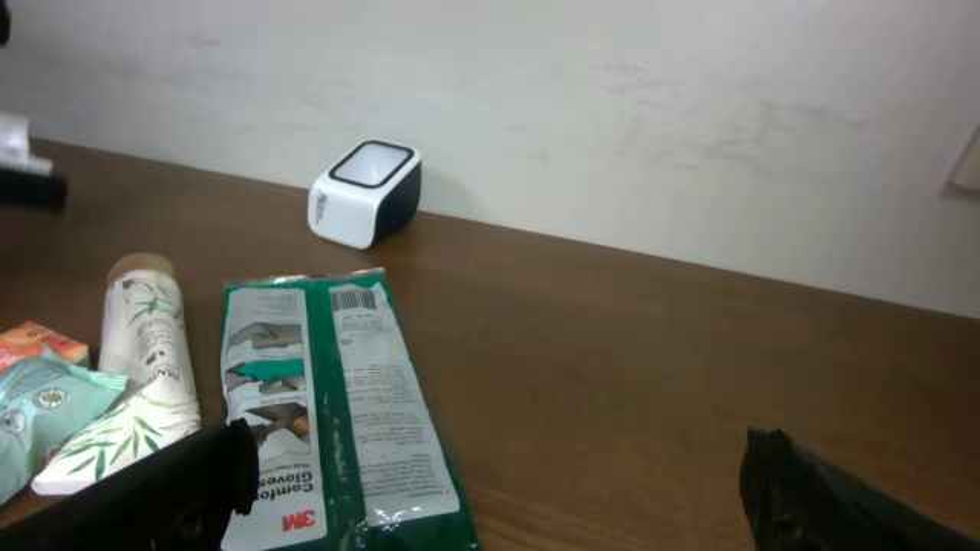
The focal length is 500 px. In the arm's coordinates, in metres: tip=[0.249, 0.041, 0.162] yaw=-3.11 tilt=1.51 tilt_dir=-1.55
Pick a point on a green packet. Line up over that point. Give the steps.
Green packet: pixel (359, 481)
Going straight down, the gripper lands: below the image
Offset right in the image ≈ -0.055 m
Offset up in the image ≈ 0.118 m
Image right, in the arm's axes = (cos(yaw), sin(yaw)) = (cos(-3.11), sin(-3.11)) = (-1.000, -0.032)
Image up, in the arm's axes = (-sin(yaw), cos(yaw)) = (0.032, -1.000)
Move = offset right · image right + offset up · image up = -0.055 · (-1.000, -0.032) + 0.118 · (0.032, -1.000) = (0.059, -0.116) m
New position = tip + move = (0.249, 0.041) + (0.059, -0.116) = (0.308, -0.075) m
Length of the move = √(0.059² + (-0.116)²) = 0.130 m
Already lined up (within 0.02 m)? 0.130 ≥ 0.02, so no
